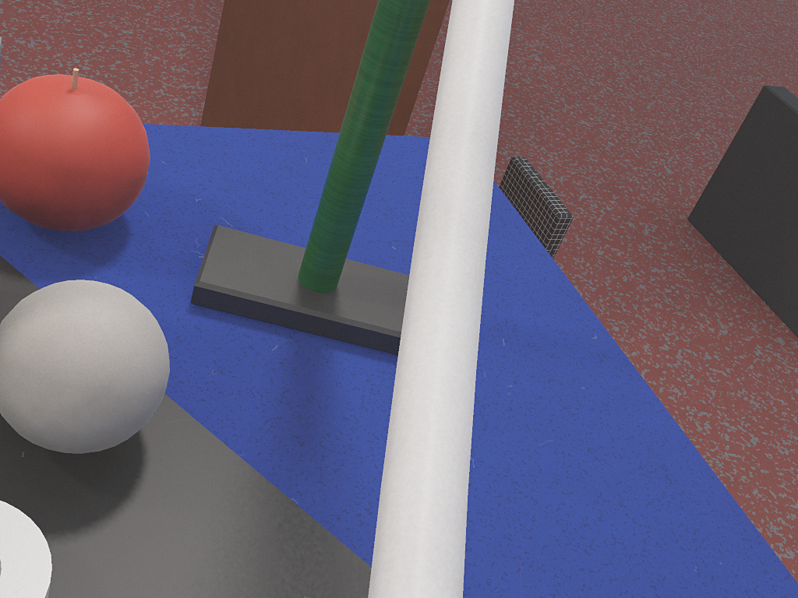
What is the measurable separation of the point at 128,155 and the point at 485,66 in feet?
1.036

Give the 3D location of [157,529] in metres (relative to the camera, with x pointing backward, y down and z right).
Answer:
(-0.375, 0.087, -0.092)

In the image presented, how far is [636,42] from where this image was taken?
3.623 m

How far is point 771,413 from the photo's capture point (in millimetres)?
2085

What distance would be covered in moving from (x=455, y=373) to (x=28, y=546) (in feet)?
0.782

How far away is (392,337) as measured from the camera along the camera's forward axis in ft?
1.590

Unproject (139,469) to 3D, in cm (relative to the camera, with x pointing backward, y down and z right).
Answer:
(-39.4, 6.8, -10.3)

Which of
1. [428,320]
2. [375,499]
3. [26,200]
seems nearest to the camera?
[428,320]

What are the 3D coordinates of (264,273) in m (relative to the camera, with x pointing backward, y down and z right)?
(-0.489, -0.013, -0.067)

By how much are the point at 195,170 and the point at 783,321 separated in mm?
2098

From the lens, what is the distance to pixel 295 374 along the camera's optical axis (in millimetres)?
462

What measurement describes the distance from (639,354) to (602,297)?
18.8 centimetres

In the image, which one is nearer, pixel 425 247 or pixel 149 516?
pixel 425 247

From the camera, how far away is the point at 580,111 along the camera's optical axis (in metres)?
2.999

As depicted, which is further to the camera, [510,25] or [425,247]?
[510,25]

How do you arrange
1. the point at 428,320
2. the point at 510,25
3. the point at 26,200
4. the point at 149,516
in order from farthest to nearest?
the point at 26,200 → the point at 149,516 → the point at 510,25 → the point at 428,320

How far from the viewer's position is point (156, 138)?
0.582 metres

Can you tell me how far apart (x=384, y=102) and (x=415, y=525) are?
31.6 cm

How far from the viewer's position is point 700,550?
17.73 inches

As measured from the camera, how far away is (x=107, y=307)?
0.363 meters

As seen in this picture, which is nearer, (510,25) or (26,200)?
(510,25)

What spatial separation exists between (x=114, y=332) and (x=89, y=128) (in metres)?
0.135

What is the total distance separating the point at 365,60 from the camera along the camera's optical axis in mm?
418
